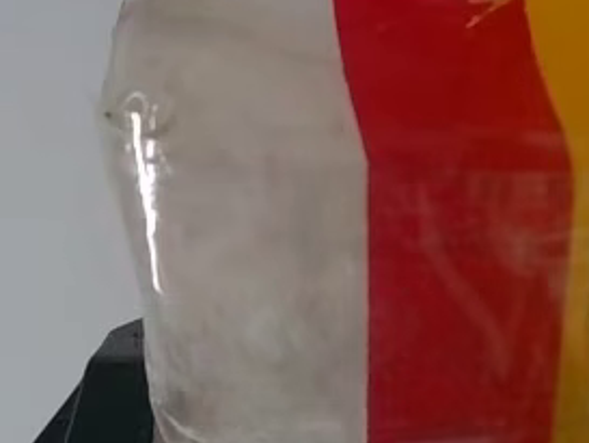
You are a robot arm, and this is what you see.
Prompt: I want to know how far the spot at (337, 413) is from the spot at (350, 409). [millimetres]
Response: 1

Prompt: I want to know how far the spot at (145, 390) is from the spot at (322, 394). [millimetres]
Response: 17

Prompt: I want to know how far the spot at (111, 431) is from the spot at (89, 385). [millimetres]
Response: 5

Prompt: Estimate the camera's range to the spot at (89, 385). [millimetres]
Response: 69

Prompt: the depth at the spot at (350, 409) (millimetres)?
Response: 60

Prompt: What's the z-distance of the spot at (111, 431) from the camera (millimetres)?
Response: 66

